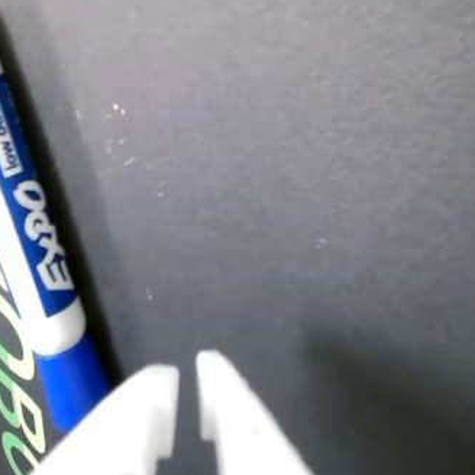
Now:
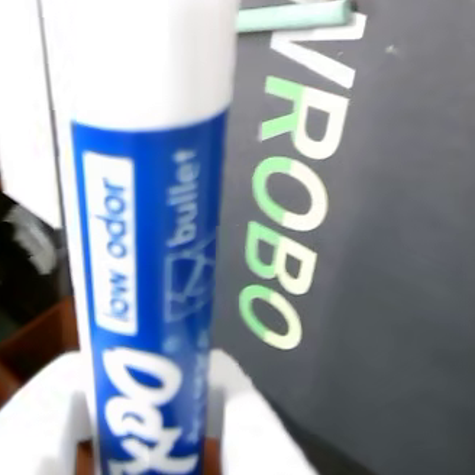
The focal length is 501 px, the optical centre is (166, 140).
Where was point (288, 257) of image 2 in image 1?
[23, 407]
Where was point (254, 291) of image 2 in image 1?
[10, 439]
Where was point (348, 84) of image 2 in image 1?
hidden
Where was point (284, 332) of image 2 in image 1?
out of view
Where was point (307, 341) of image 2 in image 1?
out of view
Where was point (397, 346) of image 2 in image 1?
out of view
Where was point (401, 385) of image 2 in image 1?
out of view
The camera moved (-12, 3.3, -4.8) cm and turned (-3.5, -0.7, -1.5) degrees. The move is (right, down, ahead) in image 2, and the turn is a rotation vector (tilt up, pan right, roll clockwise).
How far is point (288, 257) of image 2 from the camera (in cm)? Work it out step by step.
Match in image 1: (23, 407)
Lens distortion: small
With the camera's turn undone = (23, 407) rotated by (3.5, 0.7, 1.5) degrees = (27, 364)
Shift in x = 27 - 288 = -261 px
Pixels from centre = 27 - 166 = -139 px
Depth = (focal length · move right - pixels from centre · move ahead) / shift = (501 · (-12) - (-139) · (-4.8)) / (-261) = (-6012 - 667.2) / (-261) = -6679.2 / (-261) = 25.6 cm
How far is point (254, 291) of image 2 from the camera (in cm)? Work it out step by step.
Match in image 1: (10, 439)
Lens distortion: small
With the camera's turn undone = (10, 439) rotated by (3.5, 0.7, 1.5) degrees = (15, 394)
Shift in x = 15 - 254 = -239 px
Pixels from centre = 15 - 166 = -151 px
Depth = (focal length · move right - pixels from centre · move ahead) / shift = (501 · (-12) - (-151) · (-4.8)) / (-239) = (-6012 - 724.8) / (-239) = -6736.8 / (-239) = 28.2 cm
